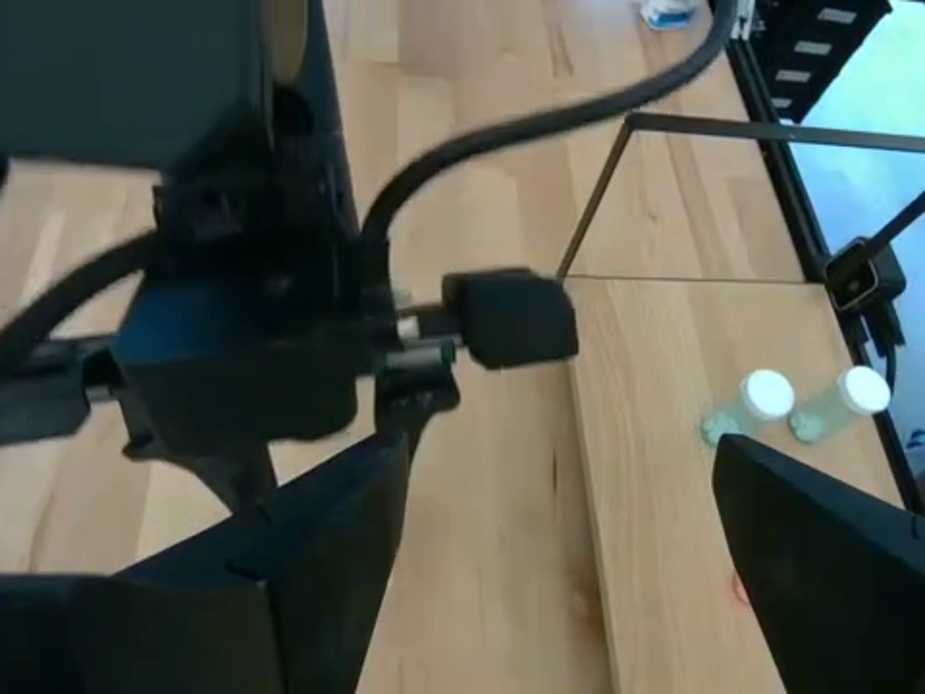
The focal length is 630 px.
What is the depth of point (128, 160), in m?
0.11
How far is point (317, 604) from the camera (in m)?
0.07
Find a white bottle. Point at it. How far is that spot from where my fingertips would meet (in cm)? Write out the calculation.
Where the fingertips would meet: pixel (564, 462), depth ~ 11.0 cm
White bottle: pixel (854, 398), depth ~ 33.3 cm
Ahead = object depth - fingertip depth = 33.3 - 11.0 = 22.3 cm
Right of the fingertips ~ 17.7 cm
Down from the fingertips ~ 0.5 cm
Distance = sqrt(ahead**2 + right**2 + down**2) = sqrt(22.3**2 + 17.7**2 + 0.5**2) = 28.5 cm
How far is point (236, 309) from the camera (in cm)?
14.6
